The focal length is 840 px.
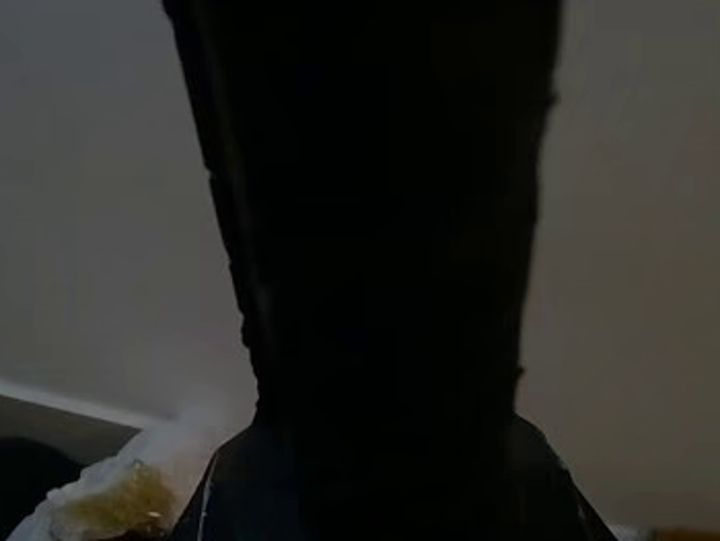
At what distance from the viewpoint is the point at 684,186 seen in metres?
0.538

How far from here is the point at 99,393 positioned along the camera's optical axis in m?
0.837

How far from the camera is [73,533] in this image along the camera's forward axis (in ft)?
2.271

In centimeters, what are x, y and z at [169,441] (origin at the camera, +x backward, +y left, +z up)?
(-75.5, 17.6, -15.7)

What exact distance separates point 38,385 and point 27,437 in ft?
0.256

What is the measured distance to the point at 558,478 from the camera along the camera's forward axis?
83 millimetres

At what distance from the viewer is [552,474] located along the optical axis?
0.083 metres

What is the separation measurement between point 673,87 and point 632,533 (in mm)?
397

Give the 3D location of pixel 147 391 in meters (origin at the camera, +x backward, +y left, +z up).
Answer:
(-0.817, 0.213, -0.121)

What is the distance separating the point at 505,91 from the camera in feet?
0.243

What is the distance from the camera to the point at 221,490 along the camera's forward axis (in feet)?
0.277

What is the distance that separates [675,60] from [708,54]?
0.017 m

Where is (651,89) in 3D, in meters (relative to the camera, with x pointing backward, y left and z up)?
(-0.509, -0.171, 0.107)

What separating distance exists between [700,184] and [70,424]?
0.652m

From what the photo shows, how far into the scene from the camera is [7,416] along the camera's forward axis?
34.90 inches

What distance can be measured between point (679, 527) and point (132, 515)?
1.438 feet

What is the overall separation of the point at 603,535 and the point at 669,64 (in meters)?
0.471

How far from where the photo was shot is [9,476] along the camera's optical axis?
863 mm
